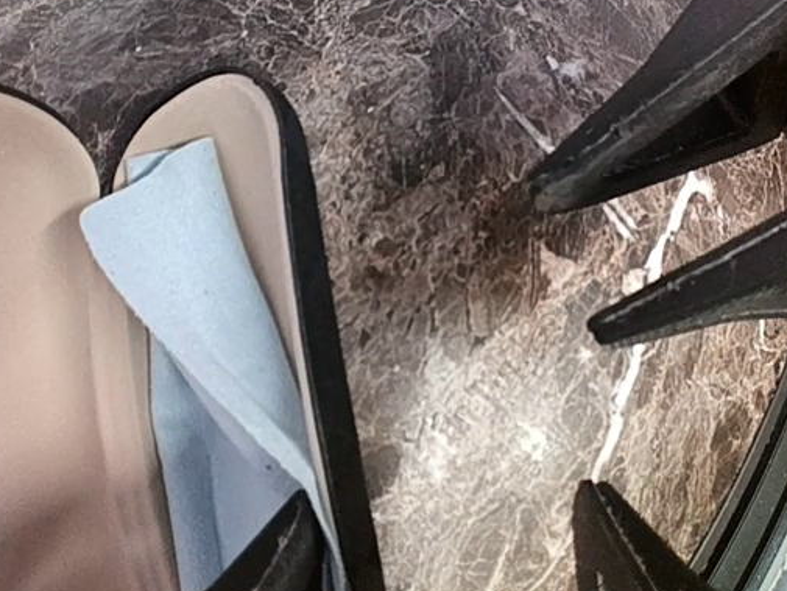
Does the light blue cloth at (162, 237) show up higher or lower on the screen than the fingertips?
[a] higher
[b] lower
[a]
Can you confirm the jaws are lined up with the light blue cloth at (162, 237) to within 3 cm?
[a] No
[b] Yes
[a]
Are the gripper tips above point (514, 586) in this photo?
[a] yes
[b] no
[a]
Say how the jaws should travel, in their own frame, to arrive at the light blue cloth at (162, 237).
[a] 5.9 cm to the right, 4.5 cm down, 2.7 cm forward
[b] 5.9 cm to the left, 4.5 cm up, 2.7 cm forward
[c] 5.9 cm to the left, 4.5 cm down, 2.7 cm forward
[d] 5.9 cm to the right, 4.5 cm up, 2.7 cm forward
[b]
